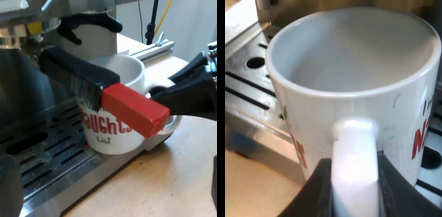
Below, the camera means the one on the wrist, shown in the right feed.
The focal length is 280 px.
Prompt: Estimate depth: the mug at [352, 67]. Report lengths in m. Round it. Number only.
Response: 0.17

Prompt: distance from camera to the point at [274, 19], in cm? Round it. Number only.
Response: 30

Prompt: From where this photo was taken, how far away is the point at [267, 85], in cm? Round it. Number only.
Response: 26

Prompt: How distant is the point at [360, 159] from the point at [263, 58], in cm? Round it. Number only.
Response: 21

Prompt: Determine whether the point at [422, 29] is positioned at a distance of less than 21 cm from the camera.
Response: yes

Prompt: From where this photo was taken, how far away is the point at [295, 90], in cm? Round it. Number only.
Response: 11

